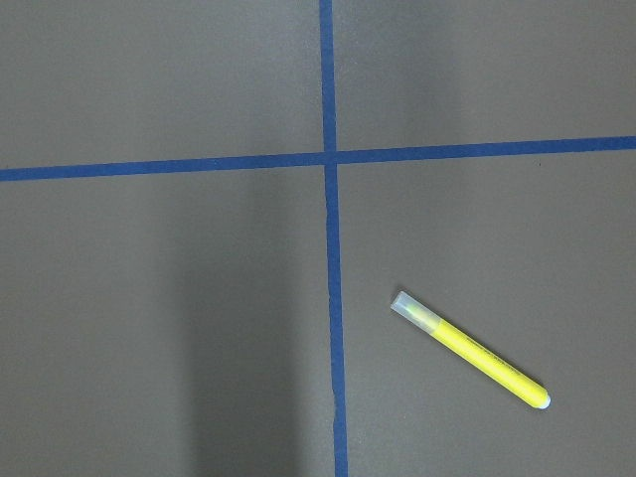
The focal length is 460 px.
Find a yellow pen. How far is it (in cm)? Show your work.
Location: (458, 342)
Edge pixels: (394, 299), (549, 404)
Size in pixels = sqrt((549 - 394)^2 + (404 - 299)^2) = 187 px
True size: about 13.7 cm
Depth = focal length * true size / size in pixels = 460 * 13.7 / 187 = 33.7 cm
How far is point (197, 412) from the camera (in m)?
0.365
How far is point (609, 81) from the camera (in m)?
0.347
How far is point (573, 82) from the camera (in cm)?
34.9
